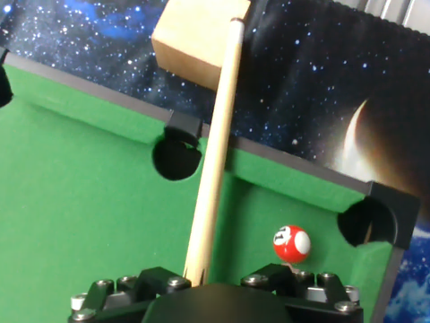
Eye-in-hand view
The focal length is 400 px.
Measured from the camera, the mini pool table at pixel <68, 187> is 290mm away.
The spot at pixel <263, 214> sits 292mm from the camera.
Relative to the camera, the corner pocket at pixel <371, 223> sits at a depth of 300mm.
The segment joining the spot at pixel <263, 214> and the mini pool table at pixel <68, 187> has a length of 140mm.
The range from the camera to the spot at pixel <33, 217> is 287mm.
